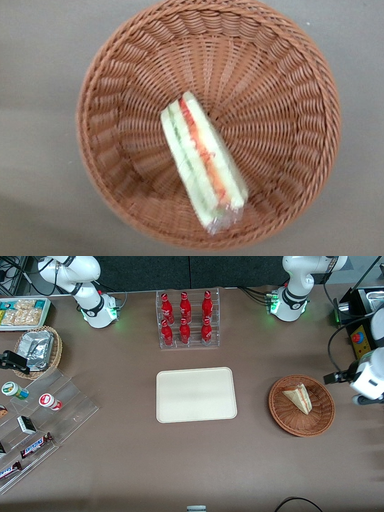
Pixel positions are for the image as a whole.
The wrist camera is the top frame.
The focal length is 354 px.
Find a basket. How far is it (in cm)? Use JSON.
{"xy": [121, 128], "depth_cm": 44.5}
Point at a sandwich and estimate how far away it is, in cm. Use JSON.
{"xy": [201, 159], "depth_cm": 36.6}
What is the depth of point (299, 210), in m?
0.413
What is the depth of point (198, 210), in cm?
35.2
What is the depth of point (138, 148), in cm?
44.9
